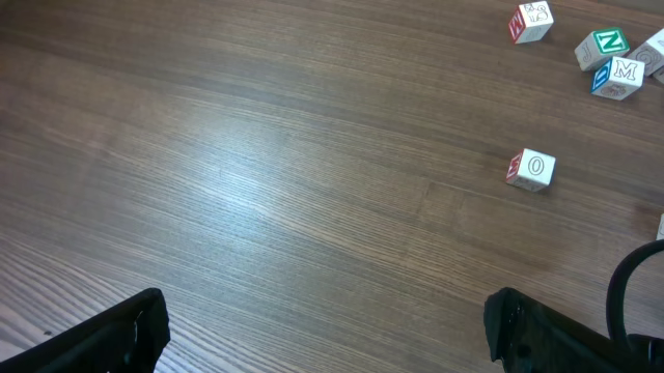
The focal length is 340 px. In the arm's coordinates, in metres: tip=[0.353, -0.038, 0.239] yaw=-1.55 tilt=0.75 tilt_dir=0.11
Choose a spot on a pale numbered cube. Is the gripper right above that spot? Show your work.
Pale numbered cube: pixel (618, 76)
Spot straight below the gripper: (349, 294)
Offset right in the picture ≈ 0.278 m
Offset up in the picture ≈ 0.216 m
Picture right, in the arm's axes = (cos(yaw), sin(yaw)) = (cos(-1.55), sin(-1.55)) = (0.021, -1.000)
Picture up, in the arm's axes = (-sin(yaw), cos(yaw)) = (1.000, 0.021)
Move = offset right × picture right + offset up × picture up = 0.278 × (0.021, -1.000) + 0.216 × (1.000, 0.021) = (0.222, -0.273) m
New position = tip + move = (0.353, -0.038) + (0.222, -0.273) = (0.575, -0.311) m
Length of the move = √(0.222² + (-0.273)²) = 0.352 m
Lined up (within 0.02 m)? 0.352 ≥ 0.02, so no
